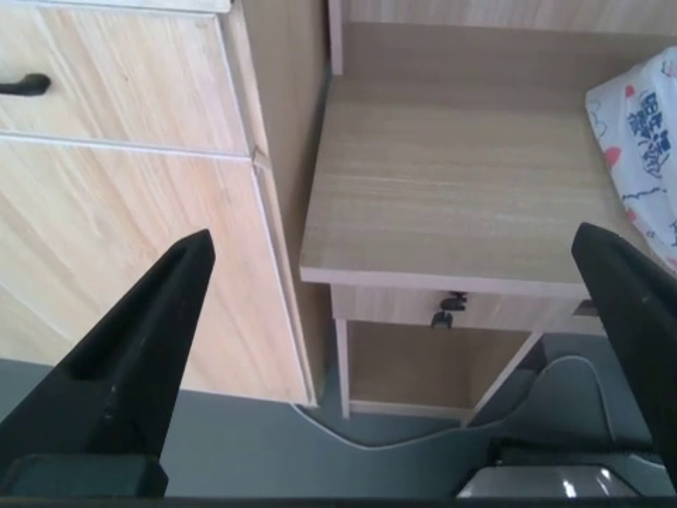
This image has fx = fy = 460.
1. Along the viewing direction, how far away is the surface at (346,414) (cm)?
about 106.8 cm
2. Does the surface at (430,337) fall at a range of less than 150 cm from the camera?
yep
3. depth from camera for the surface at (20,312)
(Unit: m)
about 0.847 m
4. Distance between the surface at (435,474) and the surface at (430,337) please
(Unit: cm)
about 30.1 cm
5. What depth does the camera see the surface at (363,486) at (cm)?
about 101.7 cm
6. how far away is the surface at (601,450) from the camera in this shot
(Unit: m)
about 1.046 m
